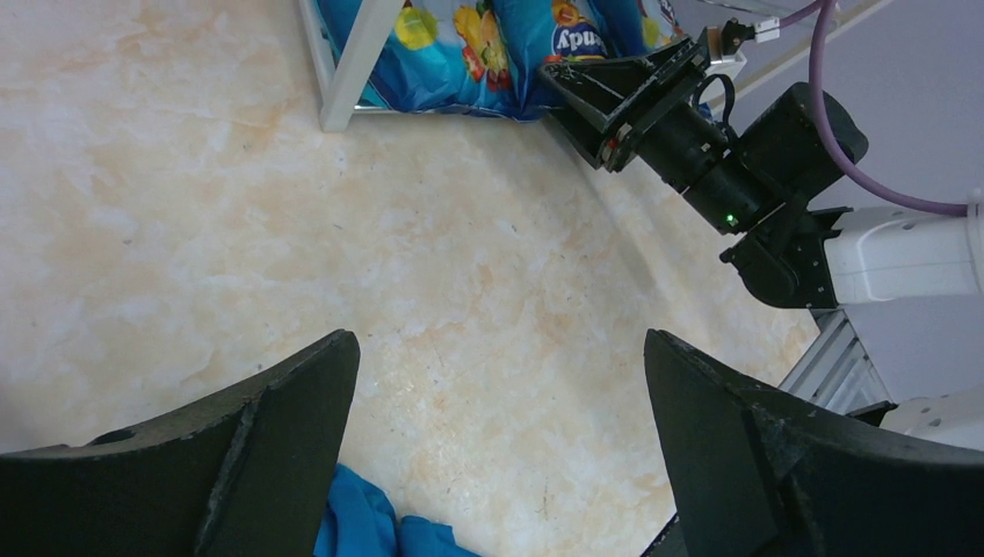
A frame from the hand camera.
Query: find the forward offset of the bag at column 637, row 22 from the fingertips along the gripper's axis
Measure in centimeters. Number only.
Result: 39.4
Query: how far is the hand from the teal-blue cloth at column 360, row 533 at the finger tips
Measure in centimeters. Number only.
Result: 19.3
